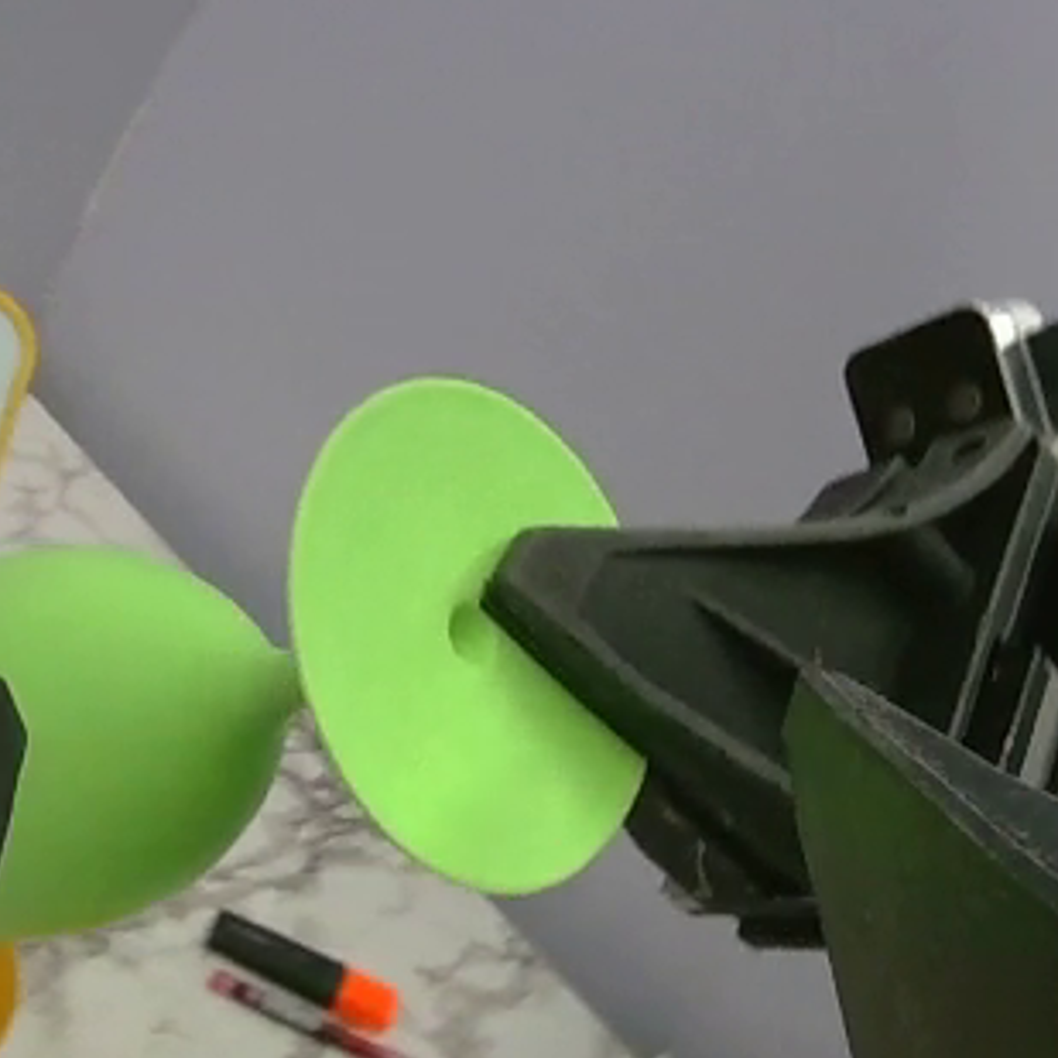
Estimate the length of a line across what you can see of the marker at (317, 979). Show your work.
Real span: about 10.3 cm
Opposite edges: (215, 928), (392, 1017)
Span in the image = sqrt((392 - 215)^2 + (1017 - 928)^2) = 198 px
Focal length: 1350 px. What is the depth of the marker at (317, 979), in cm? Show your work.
Distance = focal length * real span / span in the image = 1350 * 10.3 / 198 = 70.2 cm
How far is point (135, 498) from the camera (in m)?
0.957
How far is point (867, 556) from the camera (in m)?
0.233
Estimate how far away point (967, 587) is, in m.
0.237
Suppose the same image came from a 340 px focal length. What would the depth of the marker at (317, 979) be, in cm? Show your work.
Distance = focal length * real span / span in the image = 340 * 10.3 / 198 = 17.7 cm
